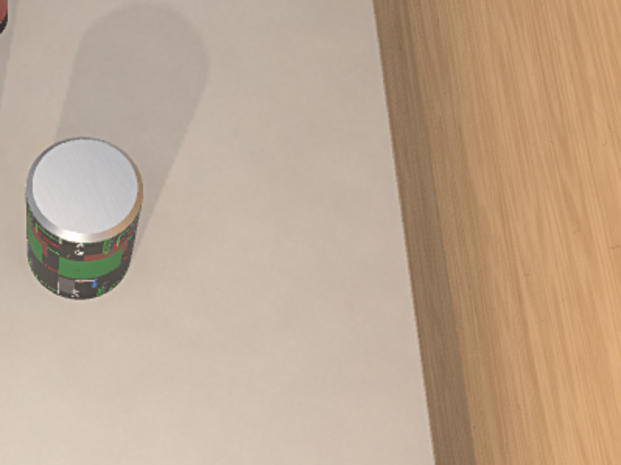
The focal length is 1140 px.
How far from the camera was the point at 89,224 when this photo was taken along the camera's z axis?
692 mm

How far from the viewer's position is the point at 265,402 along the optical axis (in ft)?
2.58

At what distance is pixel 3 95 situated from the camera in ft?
2.75

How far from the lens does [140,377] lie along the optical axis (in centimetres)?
77.4

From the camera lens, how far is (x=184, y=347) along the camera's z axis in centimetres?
78.9
